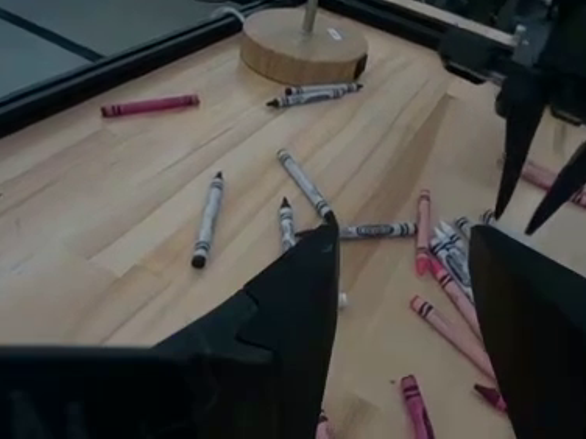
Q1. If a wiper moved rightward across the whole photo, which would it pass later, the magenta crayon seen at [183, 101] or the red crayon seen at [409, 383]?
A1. the red crayon

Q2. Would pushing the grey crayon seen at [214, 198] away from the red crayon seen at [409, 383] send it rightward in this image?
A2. no

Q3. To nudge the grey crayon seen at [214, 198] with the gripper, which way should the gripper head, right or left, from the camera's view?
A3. left

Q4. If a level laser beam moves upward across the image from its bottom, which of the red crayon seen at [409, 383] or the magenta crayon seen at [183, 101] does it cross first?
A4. the red crayon

